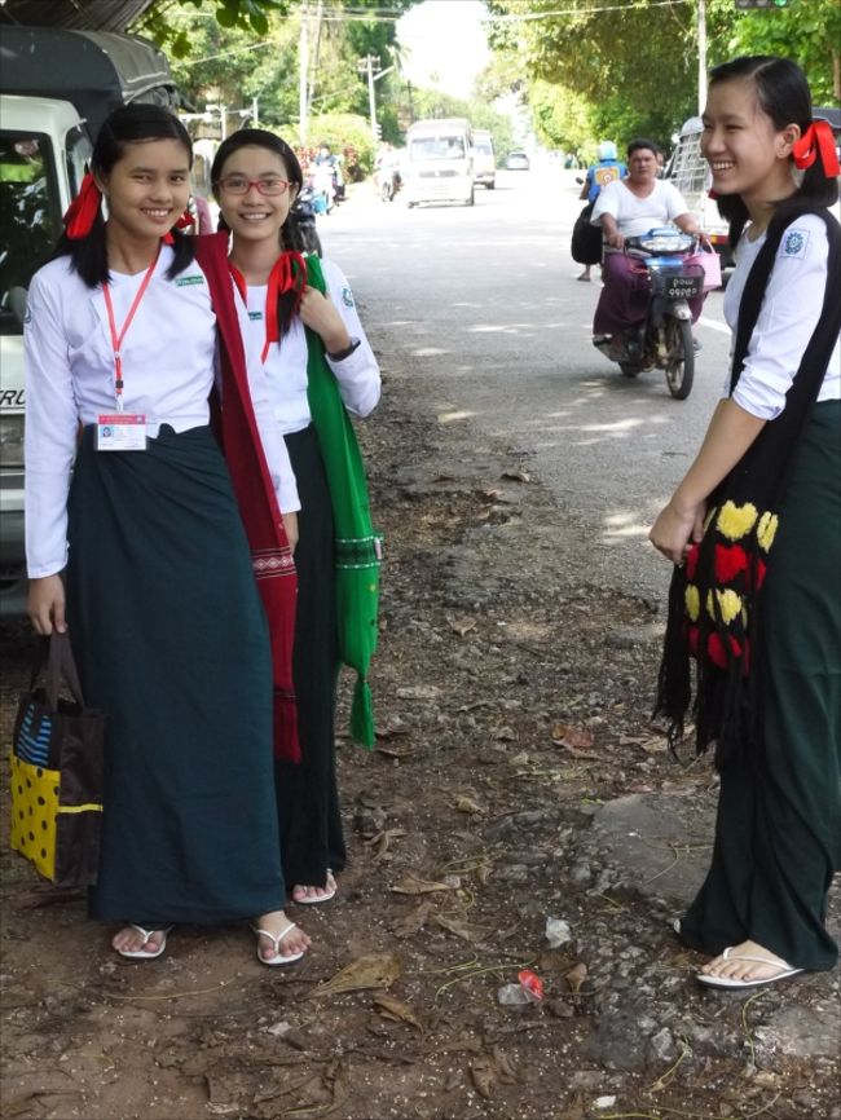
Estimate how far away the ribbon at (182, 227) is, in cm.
372.0
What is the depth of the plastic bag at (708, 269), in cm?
1214.6
